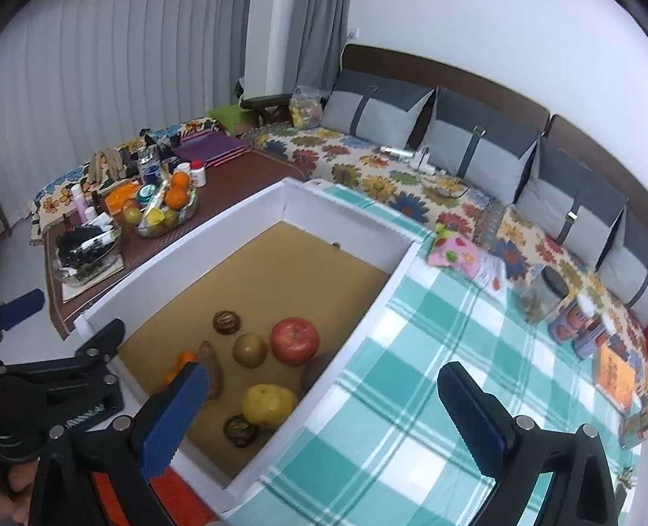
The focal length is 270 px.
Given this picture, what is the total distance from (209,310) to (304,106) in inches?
51.92

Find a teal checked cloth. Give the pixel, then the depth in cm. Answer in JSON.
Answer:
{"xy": [428, 379], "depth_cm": 37.8}

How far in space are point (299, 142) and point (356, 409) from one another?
3.991 feet

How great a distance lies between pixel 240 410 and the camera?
0.310 m

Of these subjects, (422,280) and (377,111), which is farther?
(377,111)

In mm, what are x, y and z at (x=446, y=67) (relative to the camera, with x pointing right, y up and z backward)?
(655, 1073, -1083)

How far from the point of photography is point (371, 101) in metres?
1.267

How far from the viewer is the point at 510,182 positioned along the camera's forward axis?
103.8 centimetres

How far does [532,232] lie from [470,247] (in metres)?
0.713

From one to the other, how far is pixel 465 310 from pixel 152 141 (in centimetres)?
132.9

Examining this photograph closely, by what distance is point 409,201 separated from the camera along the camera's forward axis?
0.937 metres

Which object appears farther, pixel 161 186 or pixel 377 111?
pixel 377 111

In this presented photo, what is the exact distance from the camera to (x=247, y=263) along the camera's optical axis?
506mm

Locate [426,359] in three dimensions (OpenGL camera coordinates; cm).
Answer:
(16.8, -15.5, -40.3)

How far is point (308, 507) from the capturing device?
229 millimetres

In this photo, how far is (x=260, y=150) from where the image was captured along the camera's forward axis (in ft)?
3.602

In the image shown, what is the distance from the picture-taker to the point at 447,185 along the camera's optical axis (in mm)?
1096

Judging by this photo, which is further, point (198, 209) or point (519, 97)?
point (519, 97)
